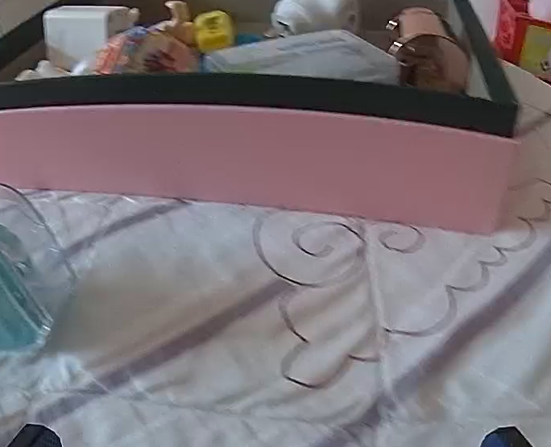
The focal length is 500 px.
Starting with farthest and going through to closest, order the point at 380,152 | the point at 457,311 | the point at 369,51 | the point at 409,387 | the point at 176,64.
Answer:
the point at 369,51
the point at 176,64
the point at 380,152
the point at 457,311
the point at 409,387

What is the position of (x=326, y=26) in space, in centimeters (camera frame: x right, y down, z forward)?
(3.4, -13.4, 31.7)

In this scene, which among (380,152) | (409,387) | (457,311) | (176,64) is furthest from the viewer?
(176,64)

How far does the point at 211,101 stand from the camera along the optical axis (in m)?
0.183

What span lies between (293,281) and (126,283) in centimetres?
6.2

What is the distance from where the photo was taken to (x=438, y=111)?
0.167 metres

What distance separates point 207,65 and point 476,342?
18.7 centimetres

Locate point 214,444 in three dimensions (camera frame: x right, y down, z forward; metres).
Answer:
(-0.017, 0.061, 0.128)

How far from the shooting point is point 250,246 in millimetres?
189

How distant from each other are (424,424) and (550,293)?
76 millimetres

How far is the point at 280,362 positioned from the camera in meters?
0.149

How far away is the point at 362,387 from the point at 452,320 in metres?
0.041

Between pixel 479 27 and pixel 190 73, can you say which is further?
pixel 479 27

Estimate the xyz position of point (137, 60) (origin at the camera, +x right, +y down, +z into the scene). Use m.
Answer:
(-0.062, -0.075, 0.211)

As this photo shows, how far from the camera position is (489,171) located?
174mm

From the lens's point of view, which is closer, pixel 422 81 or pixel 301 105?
pixel 301 105

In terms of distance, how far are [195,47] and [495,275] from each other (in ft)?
0.764

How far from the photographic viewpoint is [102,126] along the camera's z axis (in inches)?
7.80

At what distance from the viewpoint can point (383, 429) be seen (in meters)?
0.130

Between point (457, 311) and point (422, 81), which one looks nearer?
point (457, 311)

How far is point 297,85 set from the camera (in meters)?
0.173

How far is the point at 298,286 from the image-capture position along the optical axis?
173 mm

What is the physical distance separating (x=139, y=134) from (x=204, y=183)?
0.112ft
